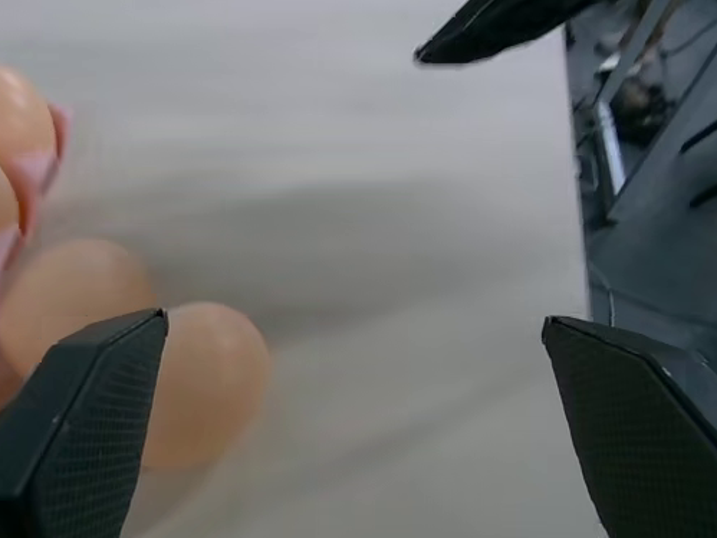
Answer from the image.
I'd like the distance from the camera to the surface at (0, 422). 59 mm
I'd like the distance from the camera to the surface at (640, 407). 76 mm
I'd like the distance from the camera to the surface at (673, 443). 69 mm
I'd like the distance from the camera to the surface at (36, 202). 221 mm
